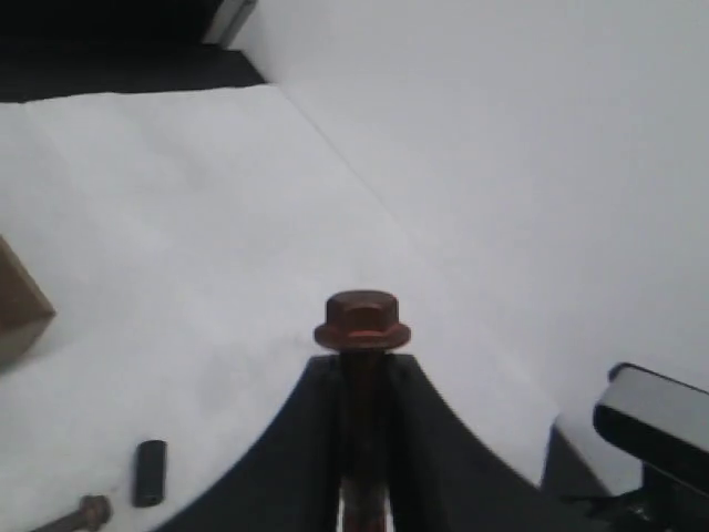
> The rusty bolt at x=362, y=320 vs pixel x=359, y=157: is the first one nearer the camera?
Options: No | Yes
Yes
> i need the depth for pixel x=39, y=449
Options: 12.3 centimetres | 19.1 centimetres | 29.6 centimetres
29.6 centimetres
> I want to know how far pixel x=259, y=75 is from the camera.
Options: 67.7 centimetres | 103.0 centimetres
67.7 centimetres
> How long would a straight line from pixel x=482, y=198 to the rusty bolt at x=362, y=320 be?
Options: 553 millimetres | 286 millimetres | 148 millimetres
553 millimetres
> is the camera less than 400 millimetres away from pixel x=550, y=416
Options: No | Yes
No
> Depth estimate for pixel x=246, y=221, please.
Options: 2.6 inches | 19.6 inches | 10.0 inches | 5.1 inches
19.6 inches
